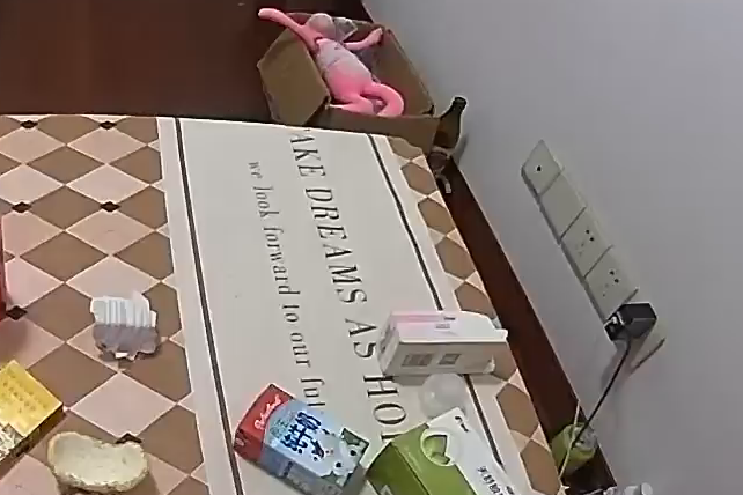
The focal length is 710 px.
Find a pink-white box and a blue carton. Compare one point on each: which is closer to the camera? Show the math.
Pink-white box: at (444, 344), depth ~ 58.9 cm
Blue carton: at (302, 448), depth ~ 50.2 cm
Compare the depths: 50.2 < 58.9
Closer to the camera: blue carton
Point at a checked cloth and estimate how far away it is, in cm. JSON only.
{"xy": [30, 162], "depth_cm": 61.4}
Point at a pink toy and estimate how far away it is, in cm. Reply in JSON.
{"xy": [343, 69], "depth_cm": 134.3}
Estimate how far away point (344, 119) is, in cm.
125.3
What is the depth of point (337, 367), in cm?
59.4
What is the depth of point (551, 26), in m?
1.150
